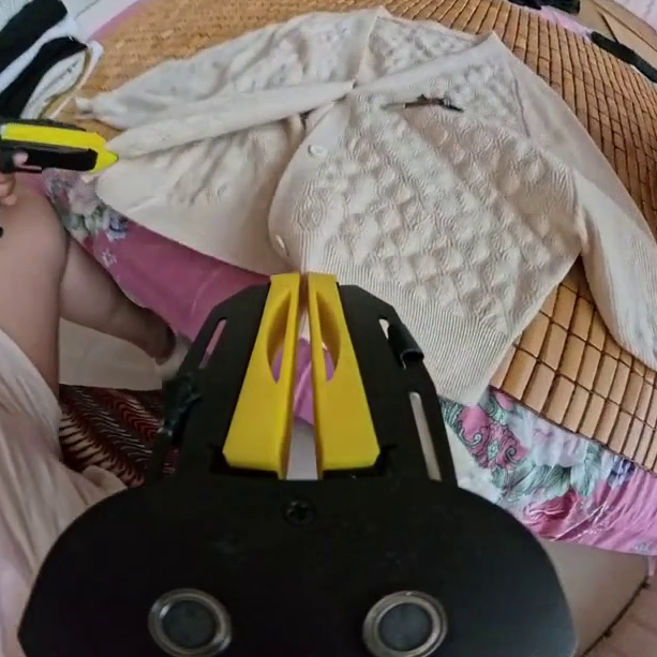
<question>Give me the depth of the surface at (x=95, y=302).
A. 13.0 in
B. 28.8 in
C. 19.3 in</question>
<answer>C</answer>
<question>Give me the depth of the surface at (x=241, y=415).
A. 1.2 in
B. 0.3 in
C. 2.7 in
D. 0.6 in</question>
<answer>C</answer>
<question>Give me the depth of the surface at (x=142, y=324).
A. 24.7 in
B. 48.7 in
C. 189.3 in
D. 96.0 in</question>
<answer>A</answer>
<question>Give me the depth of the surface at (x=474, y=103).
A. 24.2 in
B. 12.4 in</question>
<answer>B</answer>
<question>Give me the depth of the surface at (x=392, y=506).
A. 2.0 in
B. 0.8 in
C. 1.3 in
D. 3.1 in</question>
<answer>A</answer>
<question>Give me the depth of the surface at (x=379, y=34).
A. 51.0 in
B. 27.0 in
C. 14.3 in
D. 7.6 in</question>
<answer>C</answer>
